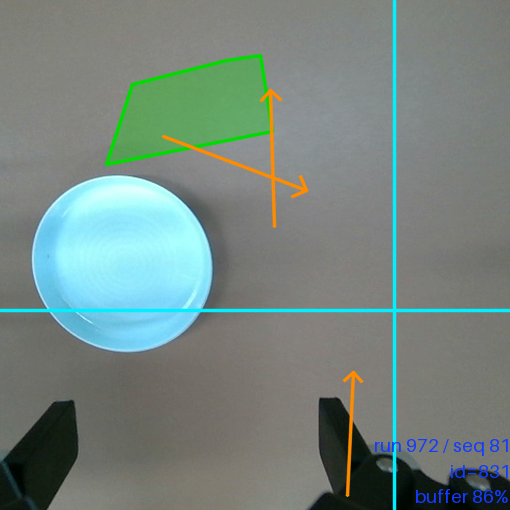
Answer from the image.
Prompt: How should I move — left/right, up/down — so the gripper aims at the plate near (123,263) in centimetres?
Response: left 9.4 cm, up 2.0 cm

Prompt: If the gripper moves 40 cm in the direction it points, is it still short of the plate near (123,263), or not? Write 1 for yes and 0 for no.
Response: 0

